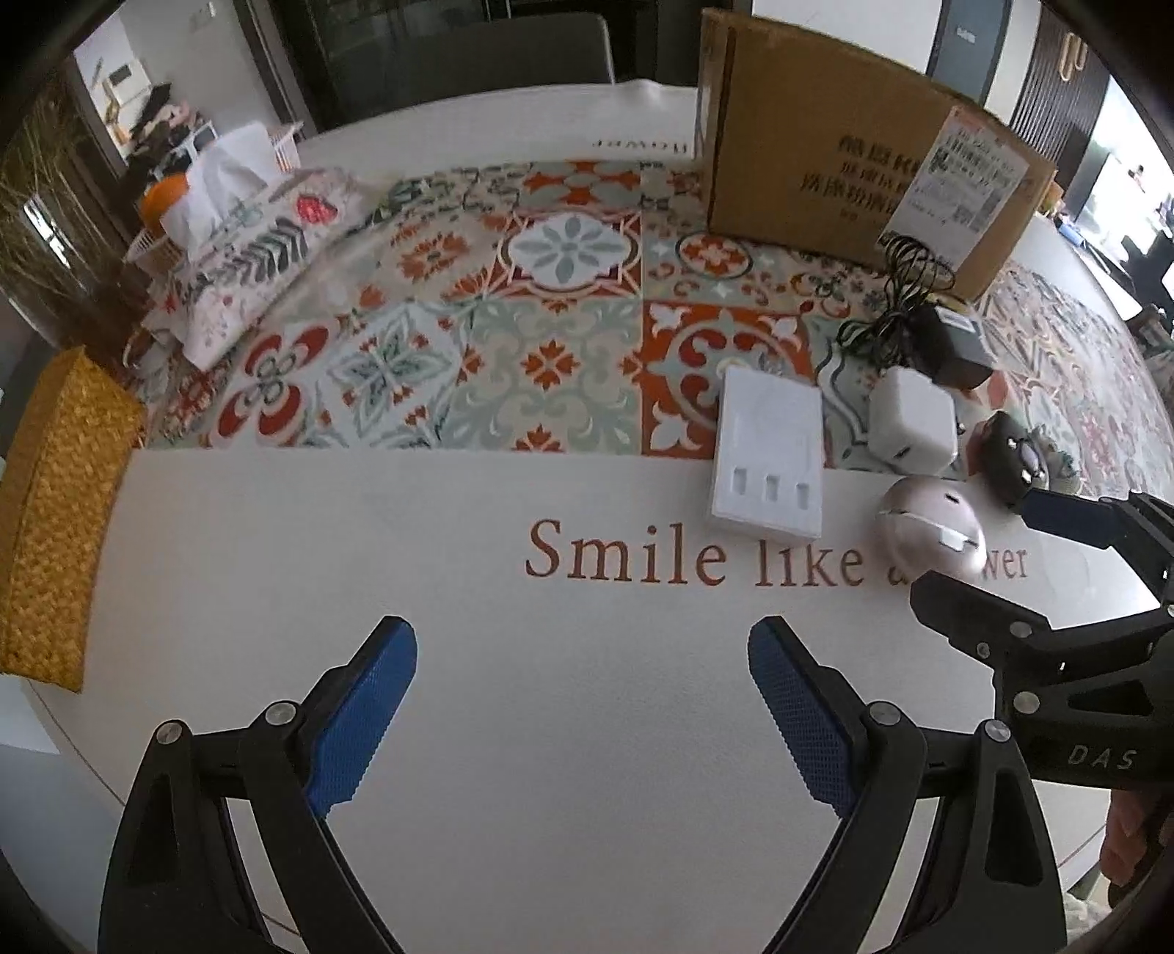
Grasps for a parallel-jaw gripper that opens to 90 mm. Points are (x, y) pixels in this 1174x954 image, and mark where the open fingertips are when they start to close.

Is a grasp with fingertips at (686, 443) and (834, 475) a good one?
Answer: Yes

